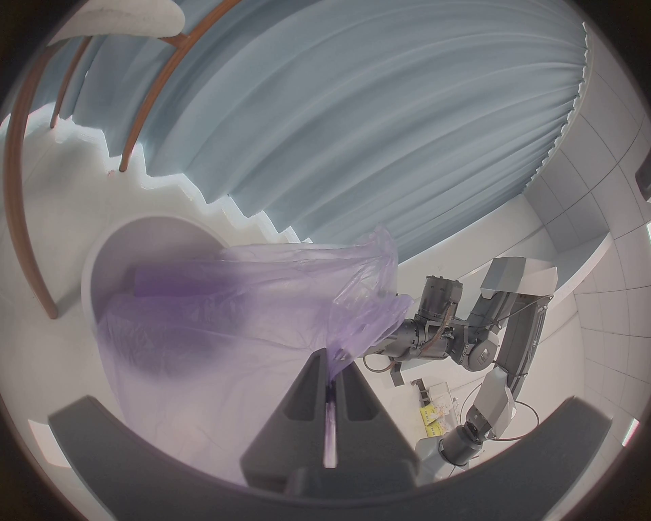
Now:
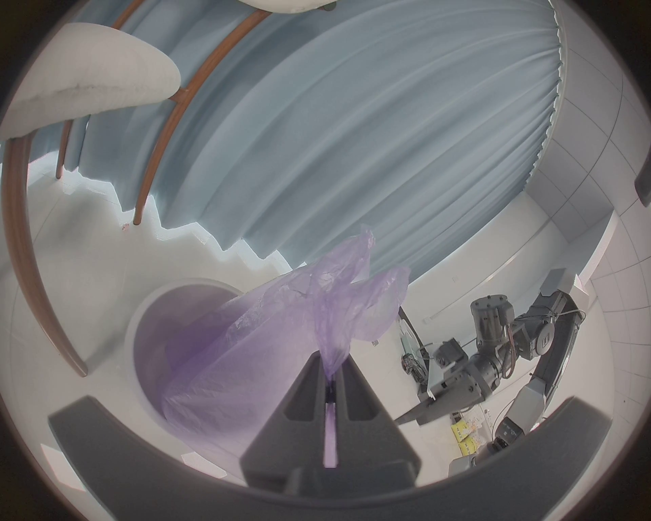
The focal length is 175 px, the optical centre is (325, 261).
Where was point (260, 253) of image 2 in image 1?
[246, 212]
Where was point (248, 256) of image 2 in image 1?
[233, 213]
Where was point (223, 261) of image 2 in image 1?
[206, 214]
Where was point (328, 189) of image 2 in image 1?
[321, 150]
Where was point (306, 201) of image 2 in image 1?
[297, 160]
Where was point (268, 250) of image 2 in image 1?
[253, 209]
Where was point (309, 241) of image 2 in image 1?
[297, 205]
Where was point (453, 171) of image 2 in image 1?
[453, 155]
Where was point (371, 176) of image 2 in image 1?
[367, 145]
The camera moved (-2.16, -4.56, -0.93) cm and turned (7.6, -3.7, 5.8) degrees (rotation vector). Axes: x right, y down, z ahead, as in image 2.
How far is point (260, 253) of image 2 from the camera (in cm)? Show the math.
Match in image 1: (246, 212)
Lens distortion: too large to triangulate
Estimated depth ~ 70.9 cm
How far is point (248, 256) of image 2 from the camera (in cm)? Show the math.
Match in image 1: (233, 213)
Lens distortion: too large to triangulate
Estimated depth ~ 71.3 cm
